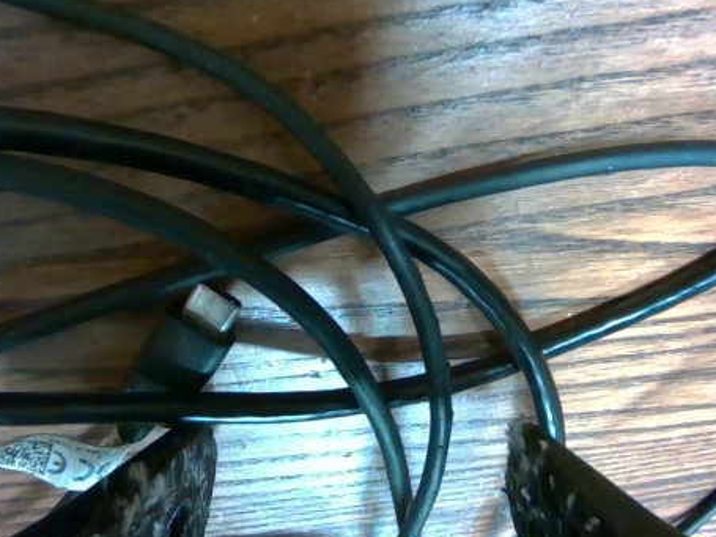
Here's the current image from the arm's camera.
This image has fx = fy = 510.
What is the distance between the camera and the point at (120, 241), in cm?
Approximately 8.1 centimeters.
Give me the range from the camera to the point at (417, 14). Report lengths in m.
Depth: 0.070 meters.
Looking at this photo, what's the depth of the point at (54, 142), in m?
Estimated at 0.068 meters.
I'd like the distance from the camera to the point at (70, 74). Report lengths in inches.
Its depth is about 2.7 inches.
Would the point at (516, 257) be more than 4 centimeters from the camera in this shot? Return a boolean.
True
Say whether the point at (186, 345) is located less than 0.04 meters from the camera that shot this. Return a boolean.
False
